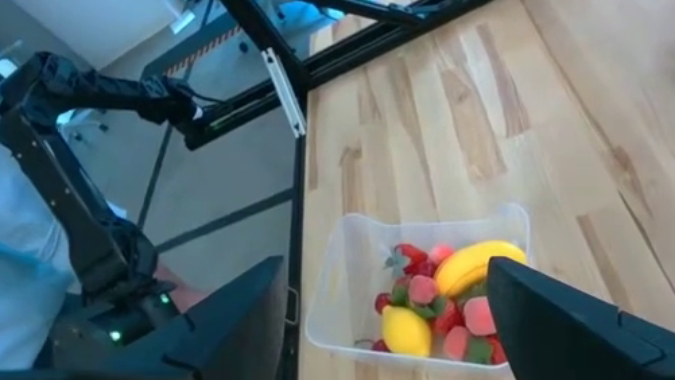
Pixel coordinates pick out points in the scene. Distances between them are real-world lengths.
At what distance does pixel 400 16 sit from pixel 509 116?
27.8cm

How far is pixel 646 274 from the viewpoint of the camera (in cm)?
35.1

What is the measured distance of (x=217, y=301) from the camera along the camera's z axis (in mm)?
79

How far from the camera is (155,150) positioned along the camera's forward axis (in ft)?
9.980

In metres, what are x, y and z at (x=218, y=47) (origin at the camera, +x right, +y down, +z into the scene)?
(-0.918, -1.104, 3.490)

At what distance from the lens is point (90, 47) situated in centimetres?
436.8

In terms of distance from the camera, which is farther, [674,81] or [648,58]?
[648,58]

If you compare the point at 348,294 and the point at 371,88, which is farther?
the point at 371,88

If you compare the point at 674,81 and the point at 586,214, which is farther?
the point at 674,81

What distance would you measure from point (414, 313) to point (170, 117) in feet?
2.116

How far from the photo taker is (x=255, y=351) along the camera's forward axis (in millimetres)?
78

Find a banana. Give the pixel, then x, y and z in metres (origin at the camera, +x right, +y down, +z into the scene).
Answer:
(470, 266), at (0.124, 0.071, 0.402)

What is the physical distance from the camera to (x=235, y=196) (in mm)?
2248

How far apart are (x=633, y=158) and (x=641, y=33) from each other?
181mm

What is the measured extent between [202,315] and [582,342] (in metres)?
0.063

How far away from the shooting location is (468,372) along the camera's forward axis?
1.249ft

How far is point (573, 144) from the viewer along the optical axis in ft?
1.499

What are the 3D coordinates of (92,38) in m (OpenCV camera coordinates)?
(-2.319, -1.434, 4.288)
